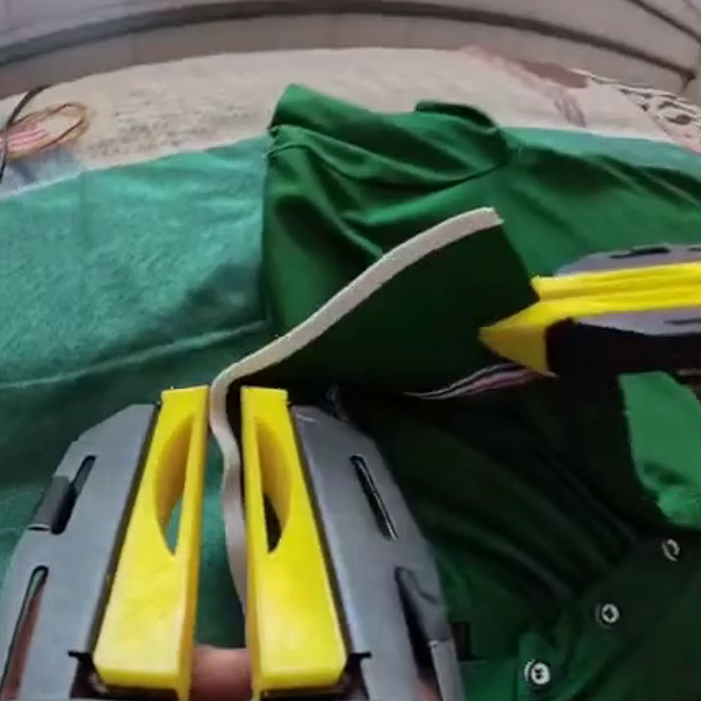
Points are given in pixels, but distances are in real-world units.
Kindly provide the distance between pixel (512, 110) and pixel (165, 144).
roughly 392 millimetres
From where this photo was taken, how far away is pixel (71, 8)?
roughly 621 millimetres
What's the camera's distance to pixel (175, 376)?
roughly 208 millimetres
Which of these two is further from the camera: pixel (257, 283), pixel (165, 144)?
pixel (165, 144)
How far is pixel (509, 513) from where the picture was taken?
roughly 199 millimetres
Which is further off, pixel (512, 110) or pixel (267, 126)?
pixel (512, 110)
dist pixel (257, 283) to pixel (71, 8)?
roughly 840 millimetres
